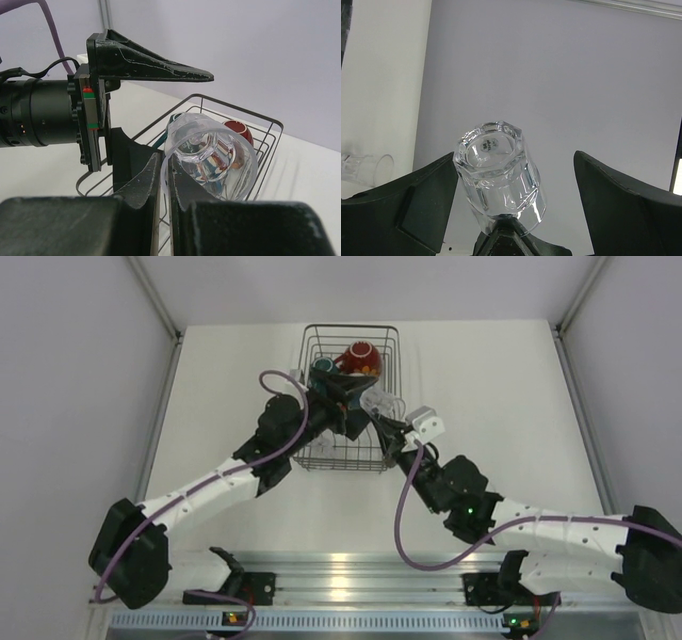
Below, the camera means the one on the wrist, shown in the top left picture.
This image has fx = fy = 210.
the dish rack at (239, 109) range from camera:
57 cm
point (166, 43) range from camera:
70 cm
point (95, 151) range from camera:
17 cm
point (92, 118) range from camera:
15 cm
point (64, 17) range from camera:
64 cm
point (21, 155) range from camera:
54 cm
